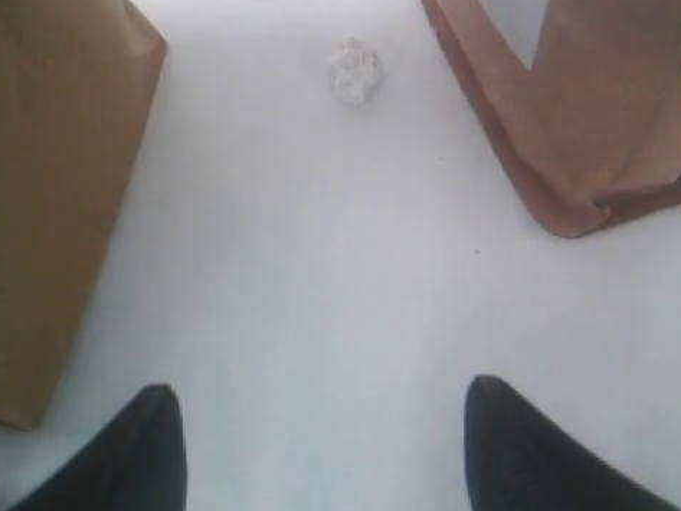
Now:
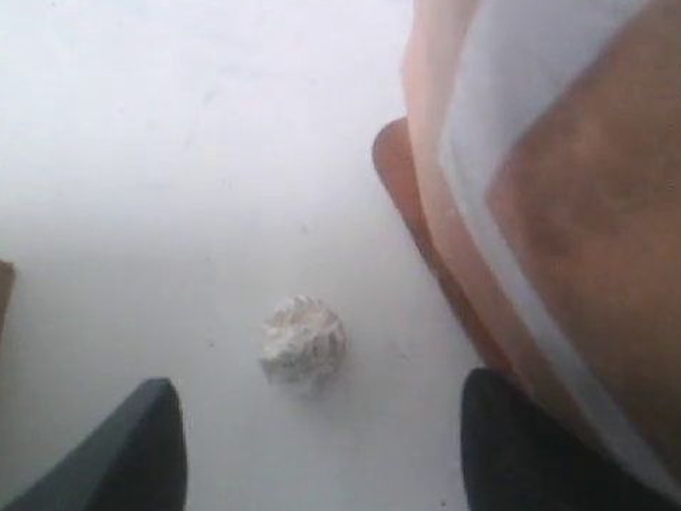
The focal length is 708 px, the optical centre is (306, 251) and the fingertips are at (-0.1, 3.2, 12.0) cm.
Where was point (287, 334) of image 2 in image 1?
[344, 50]
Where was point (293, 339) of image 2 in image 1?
[349, 52]
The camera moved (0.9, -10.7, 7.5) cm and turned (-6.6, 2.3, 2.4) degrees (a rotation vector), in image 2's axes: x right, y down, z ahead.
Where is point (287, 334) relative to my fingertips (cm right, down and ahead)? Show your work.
In image 1: (344, 50)
Lens distortion: small
Without the rotation = (344, 50) rotated by (6.6, -2.3, -2.4) degrees = (306, -42)
Shift in y = -42 - 334 = -376 px
Pixels from centre = -42 - 251 = -293 px
Depth = (focal length * move down - pixels from centre * move ahead) / shift = (708 * (-10.7) - (-293) * 7.5) / (-376) = (-7575.6 - (-2197.5)) / (-376) = -5378.1 / (-376) = 14.3 cm
Right of the camera = (x - centre x) * depth / focal length = (287 - 306) * 14.3 / 708 = -0.4 cm
Down from the camera = (y - centre y) * depth / focal length = (334 - 251) * 14.3 / 708 = 1.7 cm
Offset = (right, down, depth) - fingertips = (-0.4, 1.7, 14.3) - (-0.1, 3.2, 12.0) = (-0.3, -1.5, 2.3) cm
Between the fingers? no
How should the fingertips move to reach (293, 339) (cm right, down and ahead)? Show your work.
In image 1: (349, 52)
Lens distortion: small
Without the rotation = (349, 52) rotated by (6.6, -2.3, -2.4) degrees = (311, -40)
Shift in y = -40 - 339 = -379 px
Pixels from centre = -40 - 251 = -291 px
Depth = (focal length * move down - pixels from centre * move ahead) / shift = (708 * (-10.7) - (-291) * 7.5) / (-379) = (-7575.6 - (-2182.5)) / (-379) = -5393.1 / (-379) = 14.2 cm
Right of the camera = (x - centre x) * depth / focal length = (293 - 306) * 14.2 / 708 = -0.3 cm
Down from the camera = (y - centre y) * depth / focal length = (339 - 251) * 14.2 / 708 = 1.8 cm
Offset = (right, down, depth) - fingertips = (-0.3, 1.8, 14.2) - (-0.1, 3.2, 12.0) = (-0.2, -1.4, 2.2) cm
Between the fingers? no
